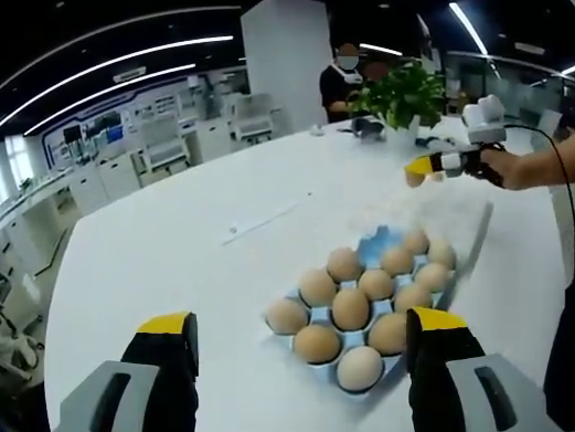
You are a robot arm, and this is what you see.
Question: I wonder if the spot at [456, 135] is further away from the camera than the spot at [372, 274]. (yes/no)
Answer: Yes

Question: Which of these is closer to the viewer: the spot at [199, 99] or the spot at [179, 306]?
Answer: The spot at [179, 306]

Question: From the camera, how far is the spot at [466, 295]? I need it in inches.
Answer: Around 9.3 inches

